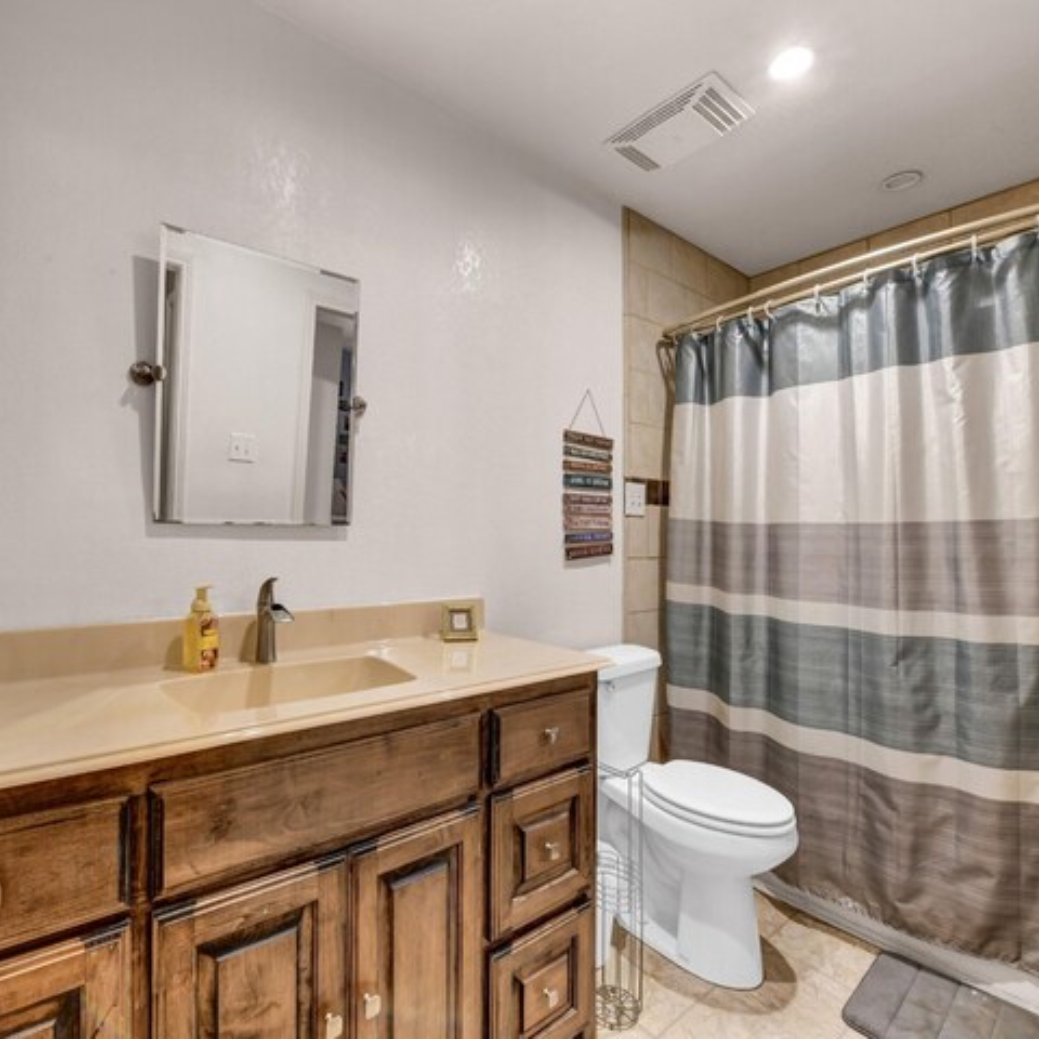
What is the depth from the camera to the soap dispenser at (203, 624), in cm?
119.3
